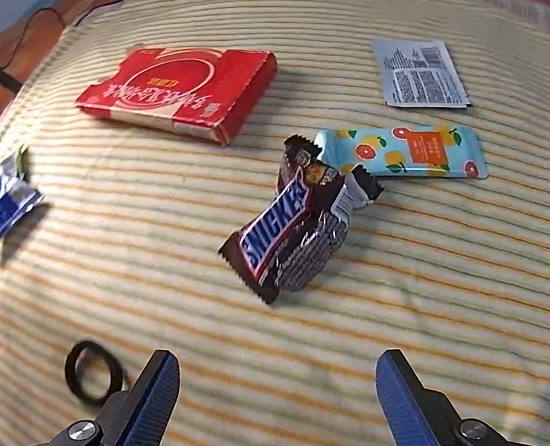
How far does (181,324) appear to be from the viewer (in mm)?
182

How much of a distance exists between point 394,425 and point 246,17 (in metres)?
0.331

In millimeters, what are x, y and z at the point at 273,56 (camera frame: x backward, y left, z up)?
(-243, 1, 116)

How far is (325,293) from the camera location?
17.6 centimetres

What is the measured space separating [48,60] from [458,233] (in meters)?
0.469

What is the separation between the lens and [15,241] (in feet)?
0.780

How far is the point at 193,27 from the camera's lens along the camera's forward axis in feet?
1.030

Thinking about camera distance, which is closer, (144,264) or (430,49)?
(144,264)

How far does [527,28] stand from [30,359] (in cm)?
47.5

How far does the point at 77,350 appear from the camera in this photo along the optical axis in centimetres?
18.2

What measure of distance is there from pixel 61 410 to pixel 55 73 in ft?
1.161

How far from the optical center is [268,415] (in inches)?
6.05

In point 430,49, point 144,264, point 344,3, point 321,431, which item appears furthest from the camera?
point 344,3

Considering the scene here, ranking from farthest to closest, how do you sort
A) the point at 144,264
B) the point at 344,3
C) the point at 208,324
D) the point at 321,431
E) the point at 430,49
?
the point at 344,3, the point at 430,49, the point at 144,264, the point at 208,324, the point at 321,431

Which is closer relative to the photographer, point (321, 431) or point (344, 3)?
point (321, 431)

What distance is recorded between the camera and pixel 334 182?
0.186 meters

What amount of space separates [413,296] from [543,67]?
23.2 cm

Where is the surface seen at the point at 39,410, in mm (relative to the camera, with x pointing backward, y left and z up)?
(-173, 144, -109)

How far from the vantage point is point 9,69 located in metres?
0.453

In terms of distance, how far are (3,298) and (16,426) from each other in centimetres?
9.4

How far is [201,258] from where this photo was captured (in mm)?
198

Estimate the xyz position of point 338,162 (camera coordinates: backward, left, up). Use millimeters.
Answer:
(-202, -34, 33)

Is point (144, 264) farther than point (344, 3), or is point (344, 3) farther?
point (344, 3)
